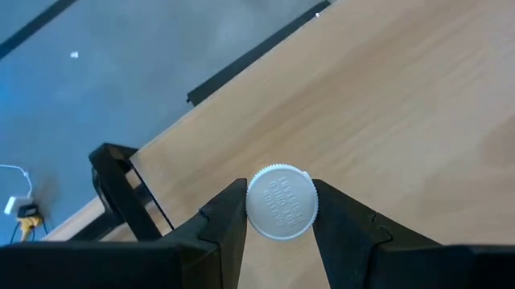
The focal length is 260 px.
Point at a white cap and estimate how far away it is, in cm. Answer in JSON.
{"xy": [282, 204], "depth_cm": 9.1}
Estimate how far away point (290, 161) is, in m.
0.154
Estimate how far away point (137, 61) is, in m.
1.243
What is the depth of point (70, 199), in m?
1.215
